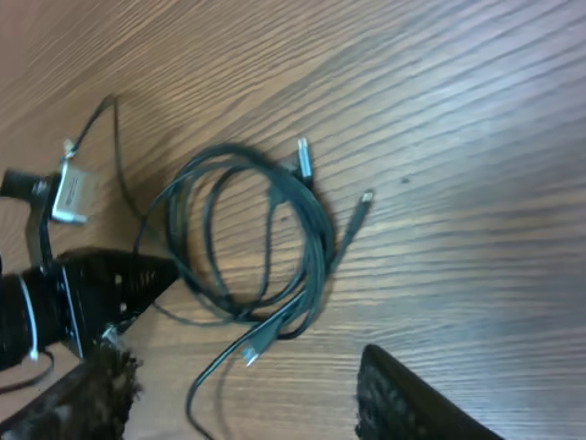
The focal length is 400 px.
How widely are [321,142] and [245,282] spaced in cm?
13.1

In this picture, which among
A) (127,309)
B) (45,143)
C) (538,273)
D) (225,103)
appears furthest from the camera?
(45,143)

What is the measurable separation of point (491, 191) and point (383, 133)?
0.239 ft

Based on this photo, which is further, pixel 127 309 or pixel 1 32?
pixel 1 32

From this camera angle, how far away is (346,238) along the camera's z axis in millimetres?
288

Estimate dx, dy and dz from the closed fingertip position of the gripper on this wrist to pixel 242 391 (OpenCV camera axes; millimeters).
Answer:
(-35, 118, 254)

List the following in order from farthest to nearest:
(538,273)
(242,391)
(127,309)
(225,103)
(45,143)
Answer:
(45,143) > (242,391) > (225,103) > (127,309) > (538,273)

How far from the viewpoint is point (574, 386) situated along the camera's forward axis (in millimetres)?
246

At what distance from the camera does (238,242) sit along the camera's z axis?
12.88 inches

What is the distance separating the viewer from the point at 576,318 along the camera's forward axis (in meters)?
0.241

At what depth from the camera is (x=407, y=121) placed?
26.1cm

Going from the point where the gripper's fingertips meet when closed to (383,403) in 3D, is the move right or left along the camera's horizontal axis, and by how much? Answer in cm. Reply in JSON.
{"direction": "right", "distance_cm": 2.8}

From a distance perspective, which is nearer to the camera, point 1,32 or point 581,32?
point 581,32

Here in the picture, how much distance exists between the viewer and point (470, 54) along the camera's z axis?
24.1cm

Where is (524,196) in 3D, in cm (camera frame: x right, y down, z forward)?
(13.2, -1.4, 24.1)

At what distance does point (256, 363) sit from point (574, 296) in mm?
227

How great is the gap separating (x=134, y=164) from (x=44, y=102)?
15.0cm

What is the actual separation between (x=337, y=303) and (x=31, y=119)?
394mm

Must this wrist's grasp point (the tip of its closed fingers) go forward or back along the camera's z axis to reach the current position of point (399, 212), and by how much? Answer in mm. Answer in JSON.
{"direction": "forward", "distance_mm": 177}

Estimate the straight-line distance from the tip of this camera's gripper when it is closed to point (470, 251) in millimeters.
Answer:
202

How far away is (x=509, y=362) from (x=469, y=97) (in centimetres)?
16.4

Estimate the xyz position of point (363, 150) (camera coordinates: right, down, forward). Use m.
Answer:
(0.047, -0.047, 0.275)

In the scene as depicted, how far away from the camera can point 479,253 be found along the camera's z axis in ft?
0.839

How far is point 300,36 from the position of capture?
28.1 centimetres

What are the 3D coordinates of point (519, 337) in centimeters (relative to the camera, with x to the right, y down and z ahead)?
(13.6, 7.1, 25.4)

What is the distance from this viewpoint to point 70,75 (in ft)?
1.255
